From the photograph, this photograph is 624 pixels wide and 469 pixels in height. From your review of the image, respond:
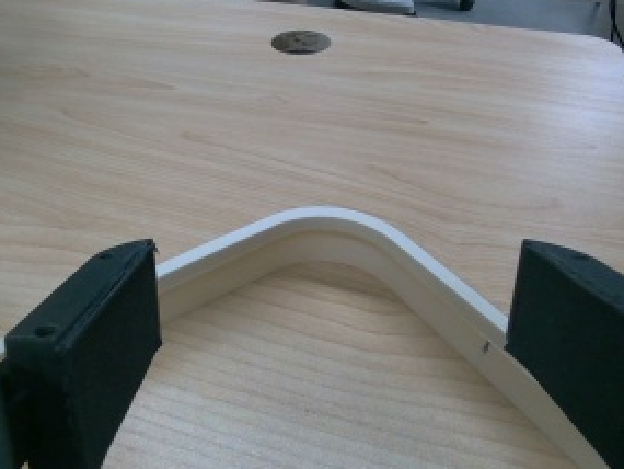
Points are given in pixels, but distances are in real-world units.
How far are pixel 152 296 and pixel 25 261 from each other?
0.514 feet

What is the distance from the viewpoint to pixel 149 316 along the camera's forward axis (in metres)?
0.092

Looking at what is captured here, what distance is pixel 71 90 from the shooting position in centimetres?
32.9

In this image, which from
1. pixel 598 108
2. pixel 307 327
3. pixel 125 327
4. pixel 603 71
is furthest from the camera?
pixel 603 71

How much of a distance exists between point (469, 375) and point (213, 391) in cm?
9.4

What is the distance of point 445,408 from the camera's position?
0.168 meters

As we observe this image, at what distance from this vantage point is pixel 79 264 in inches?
8.38

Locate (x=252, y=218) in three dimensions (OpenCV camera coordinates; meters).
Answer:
(-0.030, -0.008, 0.237)

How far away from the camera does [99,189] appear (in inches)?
9.86

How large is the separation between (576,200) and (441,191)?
69 millimetres

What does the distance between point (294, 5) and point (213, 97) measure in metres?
0.184

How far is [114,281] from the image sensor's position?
0.261 feet

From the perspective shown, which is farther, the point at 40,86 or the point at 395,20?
the point at 395,20

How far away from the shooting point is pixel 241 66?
357 mm

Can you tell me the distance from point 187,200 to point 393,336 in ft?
0.415

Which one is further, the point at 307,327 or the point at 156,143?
the point at 156,143

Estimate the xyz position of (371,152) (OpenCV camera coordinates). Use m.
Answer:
(0.034, -0.048, 0.279)

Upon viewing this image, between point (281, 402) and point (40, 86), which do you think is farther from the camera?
point (40, 86)

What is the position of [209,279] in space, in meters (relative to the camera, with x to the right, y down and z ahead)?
(-0.041, 0.018, 0.186)

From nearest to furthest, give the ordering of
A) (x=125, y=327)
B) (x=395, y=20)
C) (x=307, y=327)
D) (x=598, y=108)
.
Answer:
(x=125, y=327)
(x=307, y=327)
(x=598, y=108)
(x=395, y=20)

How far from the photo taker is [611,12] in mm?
1219

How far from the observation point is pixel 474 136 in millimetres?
292

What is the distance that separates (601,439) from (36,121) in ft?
1.095
